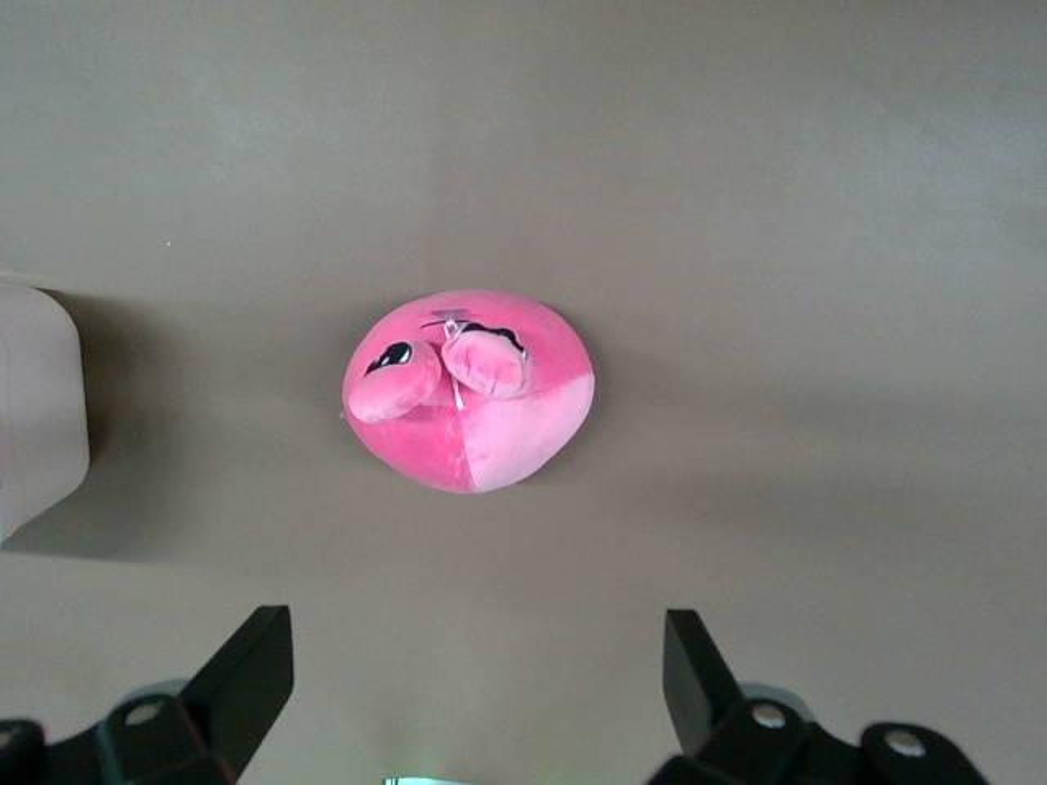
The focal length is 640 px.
- Hey, how wide's the toy at 467,388 (centimetres)? Round it. Say it as you would aloud.
- Sixteen centimetres
- distance from camera to the toy at 467,388 (centimetres)? Round it. Say it as you would aloud.
- Forty centimetres
